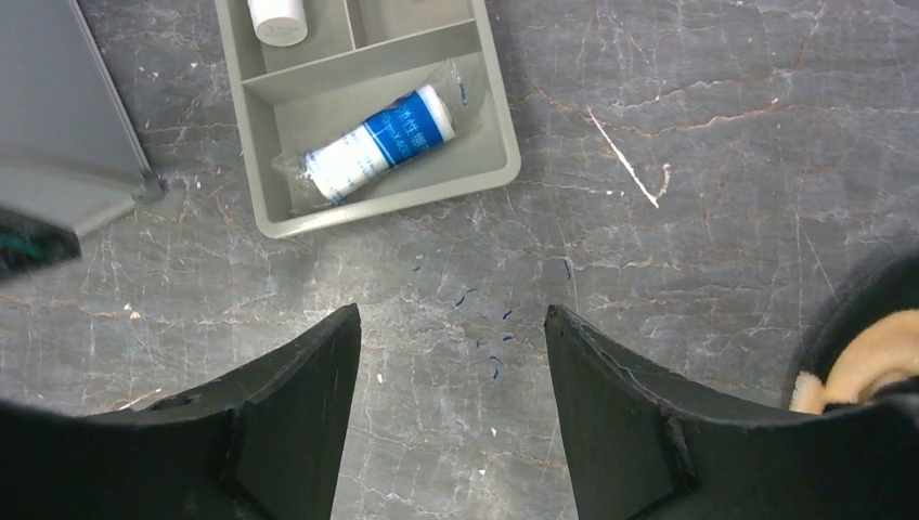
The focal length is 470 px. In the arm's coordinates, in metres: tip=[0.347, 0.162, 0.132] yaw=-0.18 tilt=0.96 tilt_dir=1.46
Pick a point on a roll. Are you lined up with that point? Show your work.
Roll: pixel (380, 142)
Where the gripper would land if lowered straight down: (474, 304)
Gap right in the picture ~ -0.047 m
Gap up in the picture ~ 0.086 m
Picture right, in the arm's axes = (cos(yaw), sin(yaw)) = (cos(-0.18), sin(-0.18)) = (0.984, -0.179)
Picture up, in the arm's axes = (-sin(yaw), cos(yaw)) = (0.179, 0.984)
Move = gap right * picture right + gap up * picture up = -0.047 * (0.984, -0.179) + 0.086 * (0.179, 0.984) = (-0.031, 0.093) m
Goal = tip + move = (0.347, 0.162) + (-0.031, 0.093) = (0.316, 0.255) m
Distance to move = sqrt((-0.031)**2 + 0.093**2) = 0.098 m
Lined up (within 0.02 m)? 0.098 >= 0.02, so no
